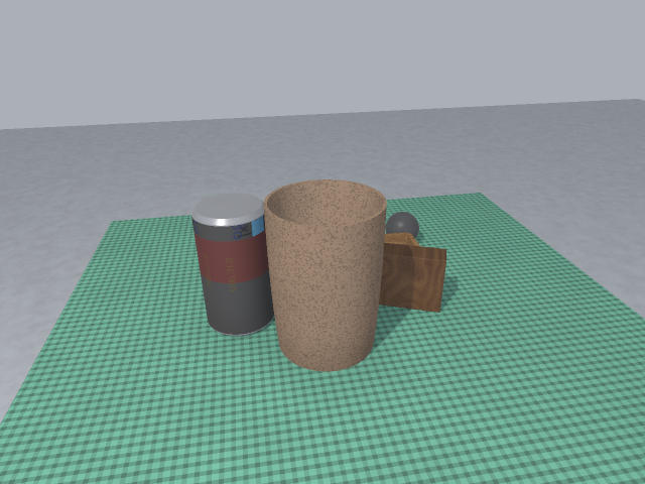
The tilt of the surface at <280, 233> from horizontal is 90 deg.
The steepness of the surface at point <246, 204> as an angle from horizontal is 0 deg.
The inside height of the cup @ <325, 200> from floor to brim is 5.3 inches.
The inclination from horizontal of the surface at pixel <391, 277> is 90 deg.
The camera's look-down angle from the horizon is 28 deg.
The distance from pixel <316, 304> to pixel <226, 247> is 3.7 inches.
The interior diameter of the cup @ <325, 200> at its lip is 3.6 inches.
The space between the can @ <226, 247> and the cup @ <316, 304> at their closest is 0.3 inches.
